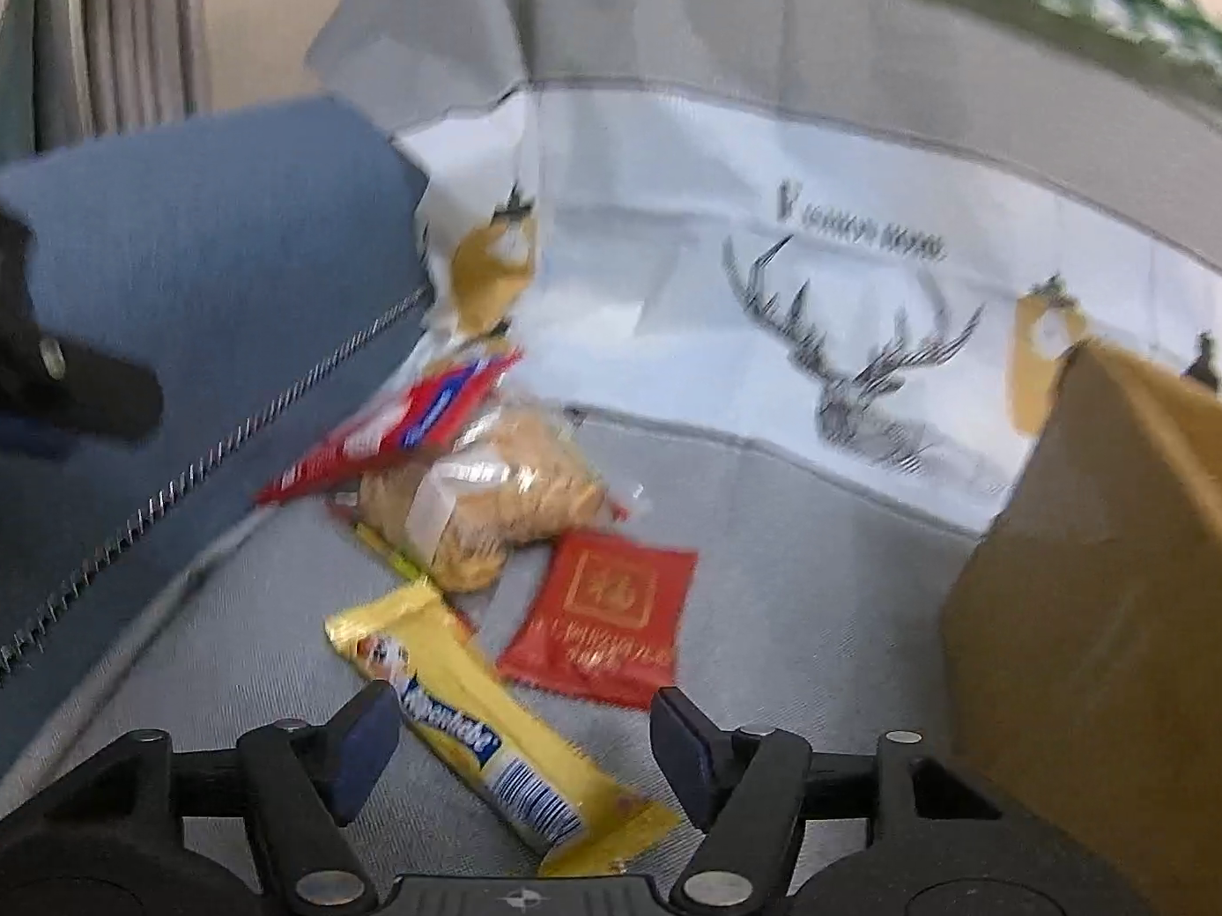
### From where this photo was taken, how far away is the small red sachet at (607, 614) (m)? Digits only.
0.216

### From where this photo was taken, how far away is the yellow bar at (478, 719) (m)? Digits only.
0.175

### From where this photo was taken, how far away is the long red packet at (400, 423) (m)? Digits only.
0.232

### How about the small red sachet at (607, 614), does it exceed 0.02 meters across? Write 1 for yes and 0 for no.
1

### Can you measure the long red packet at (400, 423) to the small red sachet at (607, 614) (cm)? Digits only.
10.0

